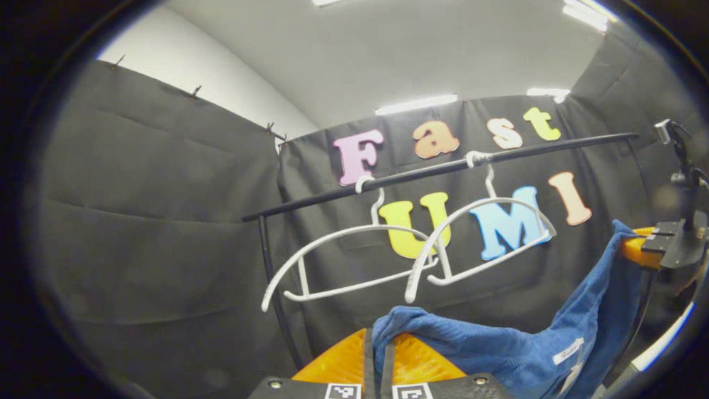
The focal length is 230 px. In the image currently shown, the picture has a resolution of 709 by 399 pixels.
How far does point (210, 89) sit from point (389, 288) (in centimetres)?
207.9

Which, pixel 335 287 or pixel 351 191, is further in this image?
pixel 335 287

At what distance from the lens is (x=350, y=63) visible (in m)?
2.068

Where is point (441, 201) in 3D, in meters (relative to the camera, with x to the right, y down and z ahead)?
(0.382, 0.007, 0.952)

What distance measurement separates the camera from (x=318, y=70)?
7.240 ft

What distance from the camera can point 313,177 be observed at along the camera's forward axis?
1258 millimetres

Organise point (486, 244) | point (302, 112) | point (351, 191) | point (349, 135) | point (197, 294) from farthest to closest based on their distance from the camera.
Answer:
1. point (302, 112)
2. point (349, 135)
3. point (486, 244)
4. point (197, 294)
5. point (351, 191)

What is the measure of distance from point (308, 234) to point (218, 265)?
1.574 feet

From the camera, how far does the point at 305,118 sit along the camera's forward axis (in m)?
2.973

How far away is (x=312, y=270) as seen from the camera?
103.8 centimetres

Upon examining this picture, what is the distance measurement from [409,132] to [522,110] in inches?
26.68

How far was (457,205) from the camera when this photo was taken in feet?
2.984

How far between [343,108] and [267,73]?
1.175 metres

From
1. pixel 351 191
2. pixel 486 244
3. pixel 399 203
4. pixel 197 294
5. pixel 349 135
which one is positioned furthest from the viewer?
pixel 349 135

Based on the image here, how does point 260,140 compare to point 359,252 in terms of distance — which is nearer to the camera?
point 359,252

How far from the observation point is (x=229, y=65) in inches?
65.35

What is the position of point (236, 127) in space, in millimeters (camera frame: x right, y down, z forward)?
(-693, -477, 1137)

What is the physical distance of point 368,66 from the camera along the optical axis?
2.105 meters

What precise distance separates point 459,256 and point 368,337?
870 millimetres

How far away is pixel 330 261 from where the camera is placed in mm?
1020

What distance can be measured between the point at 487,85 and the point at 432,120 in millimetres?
1747

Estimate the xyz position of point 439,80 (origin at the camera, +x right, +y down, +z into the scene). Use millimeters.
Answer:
(923, -1557, 2147)

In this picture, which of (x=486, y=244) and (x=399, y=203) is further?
(x=399, y=203)
